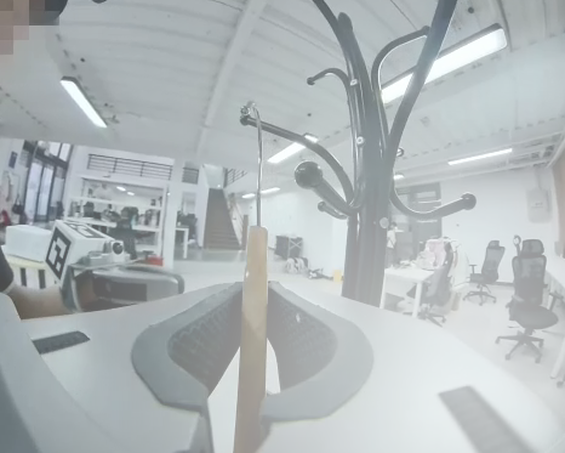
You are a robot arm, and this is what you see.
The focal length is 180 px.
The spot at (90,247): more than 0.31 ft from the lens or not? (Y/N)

Y

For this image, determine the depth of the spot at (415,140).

about 9.1 ft

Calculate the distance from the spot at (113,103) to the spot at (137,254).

about 8.7 ft

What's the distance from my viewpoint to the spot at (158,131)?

about 9.1 ft

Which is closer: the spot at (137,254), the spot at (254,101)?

the spot at (254,101)

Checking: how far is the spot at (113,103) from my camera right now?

about 5.5 ft

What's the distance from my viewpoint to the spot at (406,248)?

about 8.8 ft

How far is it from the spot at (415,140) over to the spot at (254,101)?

about 9.5 ft

